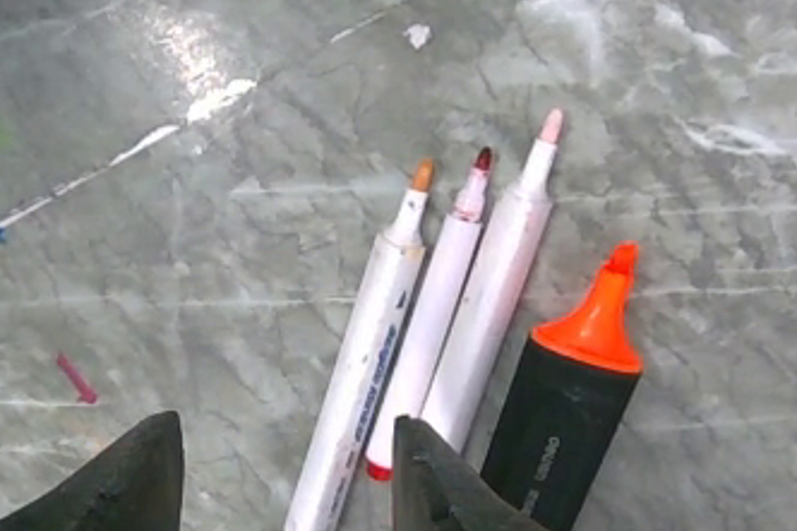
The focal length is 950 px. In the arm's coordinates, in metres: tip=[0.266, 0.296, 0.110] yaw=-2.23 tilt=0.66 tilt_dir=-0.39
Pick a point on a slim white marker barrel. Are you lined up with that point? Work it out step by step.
Slim white marker barrel: pixel (375, 327)
Going straight down, the gripper lands at: (368, 314)
Gap right in the picture ≈ 0.002 m
Gap up in the picture ≈ -0.003 m
Picture right, in the arm's axes = (cos(yaw), sin(yaw)) = (cos(-2.23), sin(-2.23)) = (-0.612, -0.790)
Picture up, in the arm's axes = (-sin(yaw), cos(yaw)) = (0.790, -0.612)
Move = gap right * picture right + gap up * picture up = 0.002 * (-0.612, -0.790) + (-0.003) * (0.790, -0.612) = (-0.004, 0.000) m
New position = tip + move = (0.266, 0.296) + (-0.004, 0.000) = (0.262, 0.296) m
Length of the move = sqrt((-0.004)^2 + 0.000^2) = 0.004 m
Lined up (within 0.02 m)? 0.004 < 0.02, so yes
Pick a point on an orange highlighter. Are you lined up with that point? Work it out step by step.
Orange highlighter: pixel (577, 373)
Going straight down, the gripper lands at: (368, 314)
Gap right in the picture ≈ 0.051 m
Gap up in the picture ≈ -0.010 m
Picture right, in the arm's axes = (cos(yaw), sin(yaw)) = (cos(-2.23), sin(-2.23)) = (-0.612, -0.790)
Picture up, in the arm's axes = (-sin(yaw), cos(yaw)) = (0.790, -0.612)
Move = gap right * picture right + gap up * picture up = 0.051 * (-0.612, -0.790) + (-0.010) * (0.790, -0.612) = (-0.039, -0.034) m
New position = tip + move = (0.266, 0.296) + (-0.039, -0.034) = (0.227, 0.262) m
Length of the move = sqrt((-0.039)^2 + (-0.034)^2) = 0.052 m
Lined up (within 0.02 m)? 0.052 >= 0.02, so no
